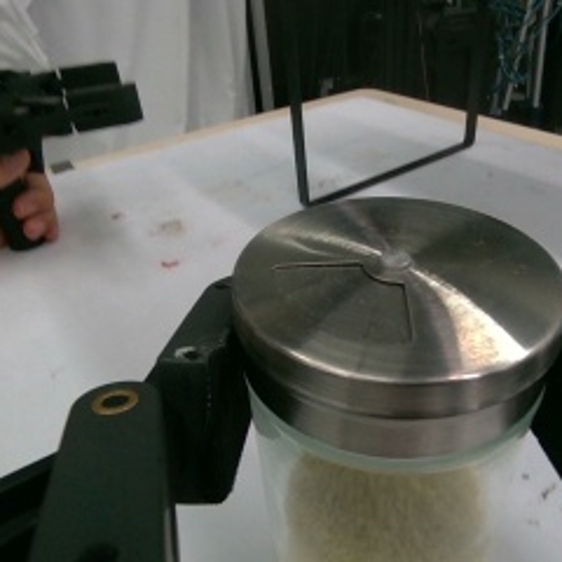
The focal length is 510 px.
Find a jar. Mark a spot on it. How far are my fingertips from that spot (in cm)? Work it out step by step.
Where the fingertips would meet: at (374, 309), depth ≈ 11.2 cm
Jar: at (401, 298), depth ≈ 7.7 cm
Ahead = object depth − fingertip depth = 7.7 − 11.2 = -3.5 cm
Right of the fingertips ≈ 0.1 cm
Down from the fingertips ≈ -0.4 cm
Total distance = √(ahead² + right² + down²) = √((-3.5)² + 0.1² + (-0.4)²) = 3.5 cm
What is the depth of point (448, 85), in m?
1.94
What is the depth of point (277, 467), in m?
0.08
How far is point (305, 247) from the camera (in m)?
0.09
